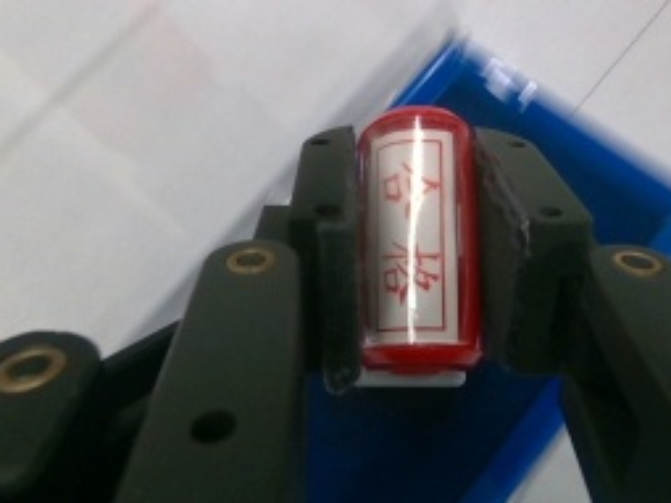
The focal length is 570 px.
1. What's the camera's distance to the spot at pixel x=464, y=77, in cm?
15.4 cm
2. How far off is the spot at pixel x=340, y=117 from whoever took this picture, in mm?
173 mm
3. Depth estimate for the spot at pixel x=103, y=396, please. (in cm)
6.8 cm
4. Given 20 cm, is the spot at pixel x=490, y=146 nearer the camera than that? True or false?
true
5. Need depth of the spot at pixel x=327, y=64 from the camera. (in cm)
17.9 cm
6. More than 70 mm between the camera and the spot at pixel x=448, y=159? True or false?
true
